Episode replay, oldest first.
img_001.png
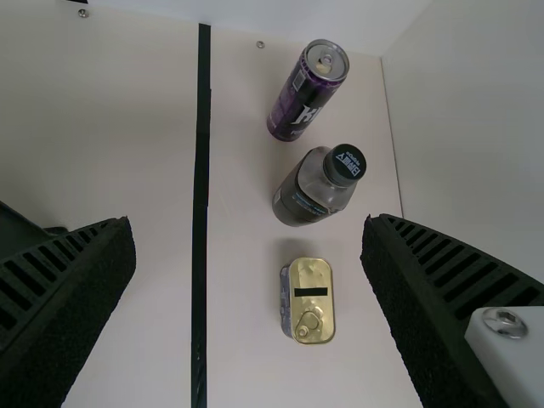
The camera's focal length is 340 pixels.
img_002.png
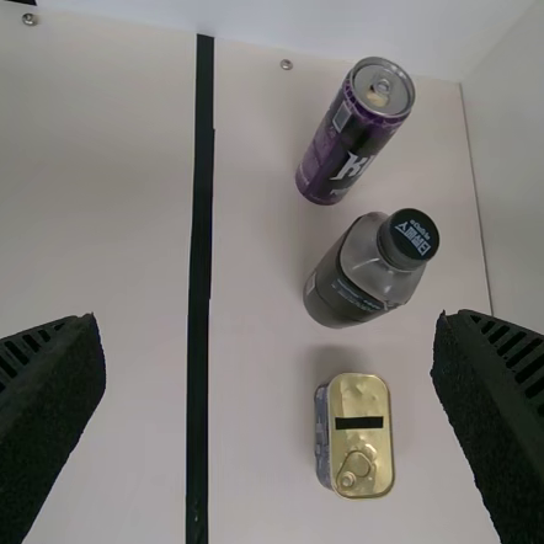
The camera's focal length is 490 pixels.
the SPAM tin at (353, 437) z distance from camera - 39.8 cm
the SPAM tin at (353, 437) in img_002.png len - 10.0 cm
